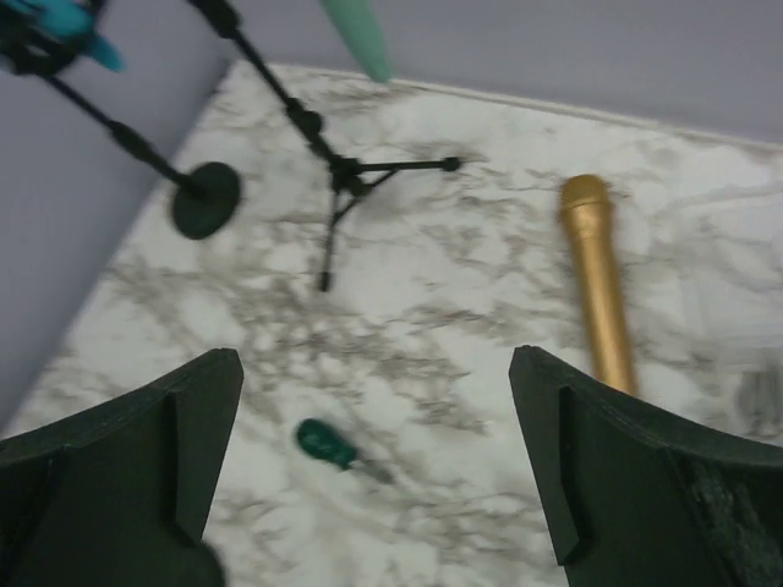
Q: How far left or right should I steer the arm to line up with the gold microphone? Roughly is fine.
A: Something like 17 cm right.
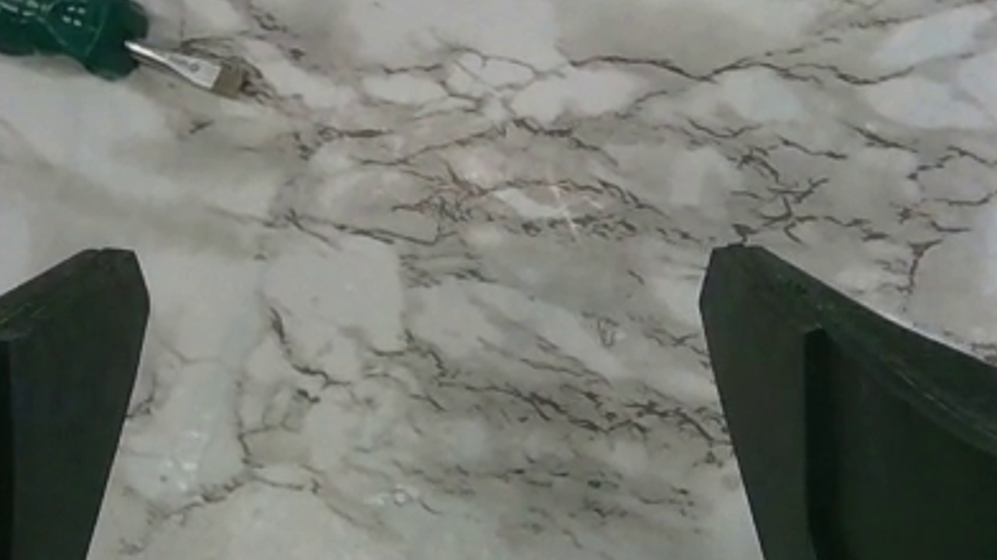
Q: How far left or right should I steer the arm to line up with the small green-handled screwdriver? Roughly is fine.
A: Something like 11 cm left.
